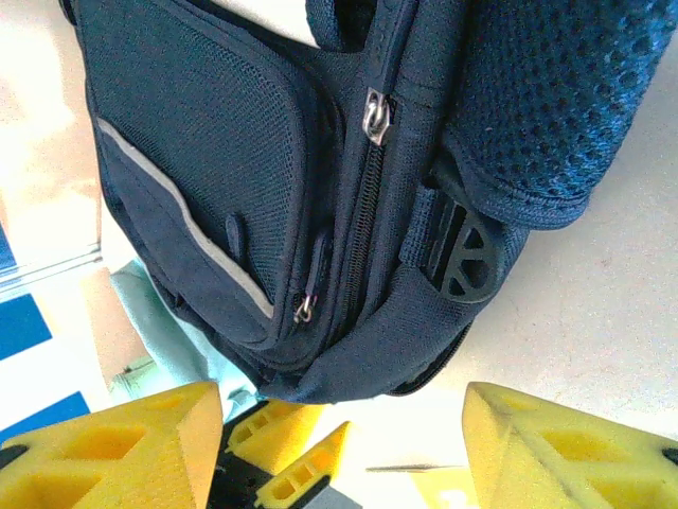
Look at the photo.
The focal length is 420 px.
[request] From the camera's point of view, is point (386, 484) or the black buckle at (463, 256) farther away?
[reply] point (386, 484)
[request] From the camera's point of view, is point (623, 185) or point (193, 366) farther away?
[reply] point (193, 366)
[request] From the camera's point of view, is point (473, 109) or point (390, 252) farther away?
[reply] point (390, 252)
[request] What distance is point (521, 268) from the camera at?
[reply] 16.5 cm
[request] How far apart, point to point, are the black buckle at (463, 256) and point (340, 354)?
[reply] 8.1 cm
